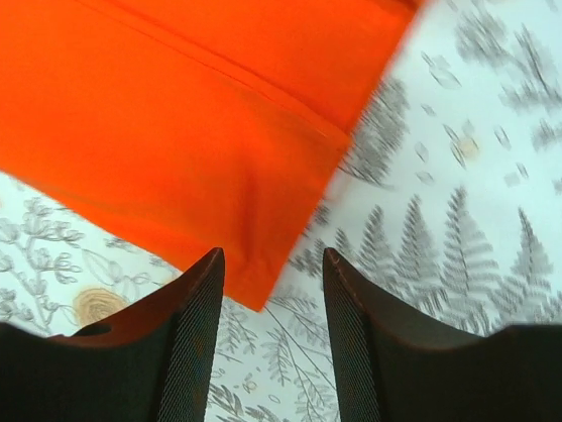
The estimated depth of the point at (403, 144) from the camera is 17cm.
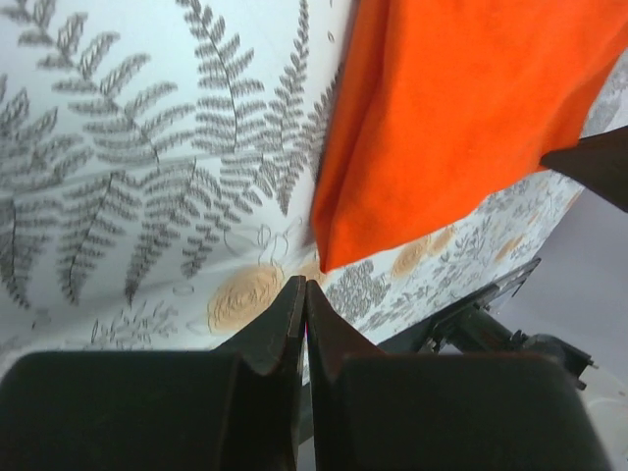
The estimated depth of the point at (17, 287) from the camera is 10cm.
